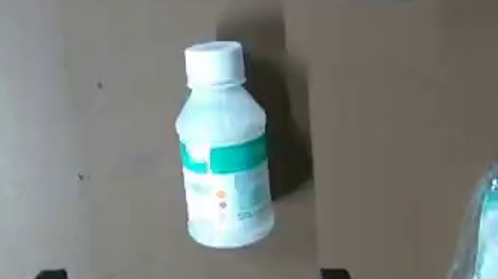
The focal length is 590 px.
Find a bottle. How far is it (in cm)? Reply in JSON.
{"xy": [220, 124], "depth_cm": 28.5}
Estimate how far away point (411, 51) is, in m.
0.311
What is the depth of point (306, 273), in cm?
34.5
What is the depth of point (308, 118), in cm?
32.4
